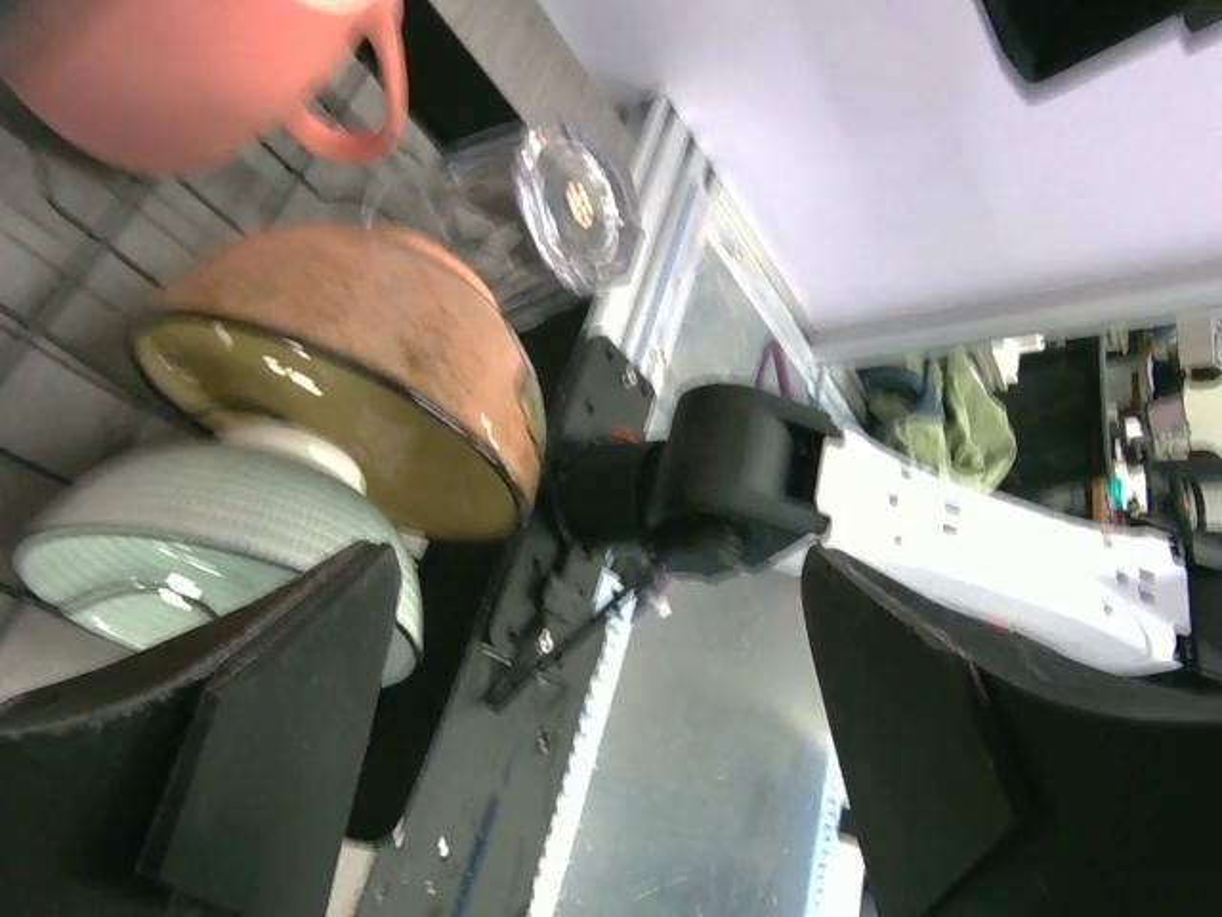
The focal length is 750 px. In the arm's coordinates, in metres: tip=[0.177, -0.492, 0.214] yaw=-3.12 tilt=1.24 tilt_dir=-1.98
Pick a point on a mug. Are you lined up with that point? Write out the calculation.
Mug: pixel (159, 86)
Spot straight below the gripper: (187, 566)
Gap right in the image ≈ -0.049 m
Gap up in the image ≈ 0.126 m
Image right, in the arm's axes = (cos(yaw), sin(yaw)) = (cos(-3.12), sin(-3.12)) = (-1.000, -0.022)
Image up, in the arm's axes = (-sin(yaw), cos(yaw)) = (0.022, -1.000)
Move = gap right × image right + gap up × image up = -0.049 × (-1.000, -0.022) + 0.126 × (0.022, -1.000) = (0.052, -0.125) m
New position = tip + move = (0.177, -0.492) + (0.052, -0.125) = (0.229, -0.617) m
Distance to move = √(0.052² + (-0.125)²) = 0.135 m
Lined up (within 0.02 m)? 0.135 ≥ 0.02, so no
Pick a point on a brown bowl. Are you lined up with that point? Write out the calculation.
Brown bowl: pixel (358, 335)
Spot straight below the gripper: (187, 566)
Gap right in the image ≈ -0.013 m, ignoring height (the point only appears right of the landing spot because of the viewpoint)
Gap up in the image ≈ 0.056 m
Image right, in the arm's axes = (cos(yaw), sin(yaw)) = (cos(-3.12), sin(-3.12)) = (-1.000, -0.022)
Image up, in the arm's axes = (-sin(yaw), cos(yaw)) = (0.022, -1.000)
Move = gap right × image right + gap up × image up = -0.013 × (-1.000, -0.022) + 0.056 × (0.022, -1.000) = (0.014, -0.056) m
New position = tip + move = (0.177, -0.492) + (0.014, -0.056) = (0.191, -0.548) m
Distance to move = √(0.014² + (-0.056)²) = 0.058 m
Lined up (within 0.02 m)? 0.058 ≥ 0.02, so no
